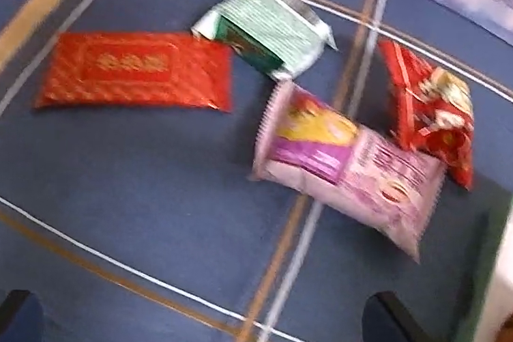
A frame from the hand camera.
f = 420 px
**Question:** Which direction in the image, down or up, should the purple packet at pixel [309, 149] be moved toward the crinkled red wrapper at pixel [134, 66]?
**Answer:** Up.

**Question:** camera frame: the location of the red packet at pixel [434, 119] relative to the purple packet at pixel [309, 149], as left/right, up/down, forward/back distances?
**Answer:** Right: 2.8in / up: 0.7in / back: 0.2in.

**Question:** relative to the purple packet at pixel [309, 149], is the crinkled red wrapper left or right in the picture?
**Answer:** Left.

